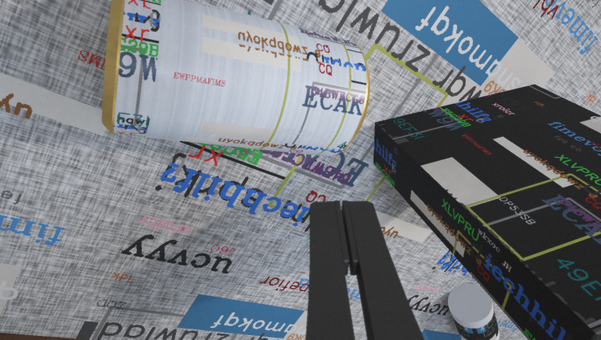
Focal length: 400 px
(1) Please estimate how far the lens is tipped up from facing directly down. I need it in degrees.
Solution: 38
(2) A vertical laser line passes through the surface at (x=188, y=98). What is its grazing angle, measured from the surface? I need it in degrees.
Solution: 88
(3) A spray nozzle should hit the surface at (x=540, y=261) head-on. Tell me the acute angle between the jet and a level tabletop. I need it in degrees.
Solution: 0
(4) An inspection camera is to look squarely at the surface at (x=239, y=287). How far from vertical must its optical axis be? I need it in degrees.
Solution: 0
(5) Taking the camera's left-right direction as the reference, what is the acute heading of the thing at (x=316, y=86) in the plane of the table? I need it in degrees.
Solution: 18
